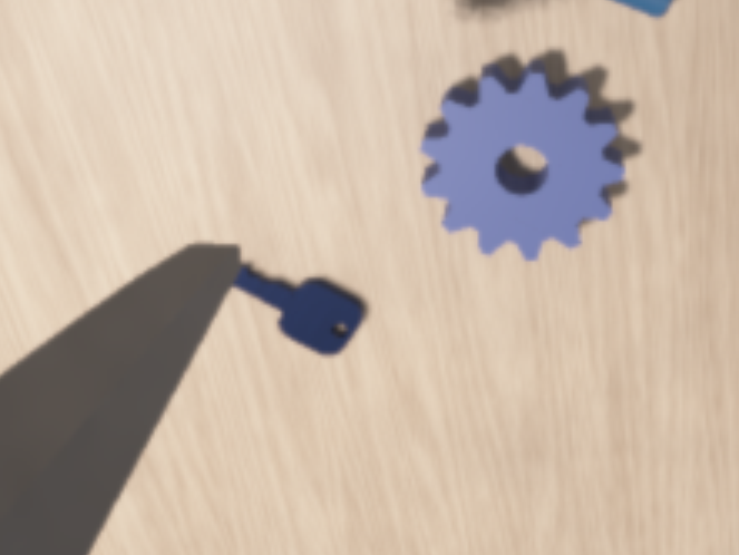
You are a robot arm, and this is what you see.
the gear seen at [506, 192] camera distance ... 21 cm
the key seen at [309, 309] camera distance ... 24 cm
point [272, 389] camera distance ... 26 cm
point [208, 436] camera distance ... 27 cm
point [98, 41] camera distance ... 22 cm
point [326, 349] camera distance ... 25 cm
